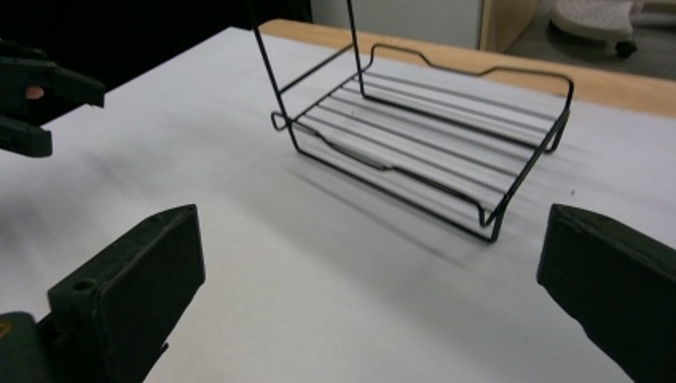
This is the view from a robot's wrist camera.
Q: How far does the camera sit from the spot at pixel (x=428, y=324)?
A: 20.3 centimetres
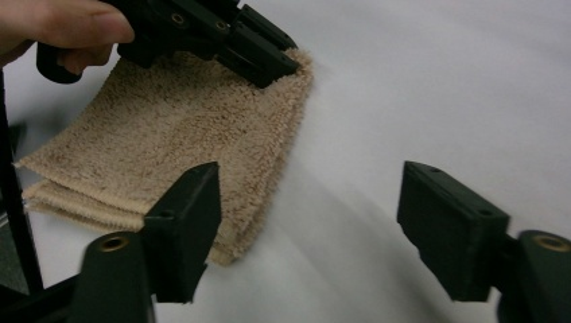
Q: How far does the camera sit from the spot at pixel (x=187, y=310)?
A: 12.3 centimetres
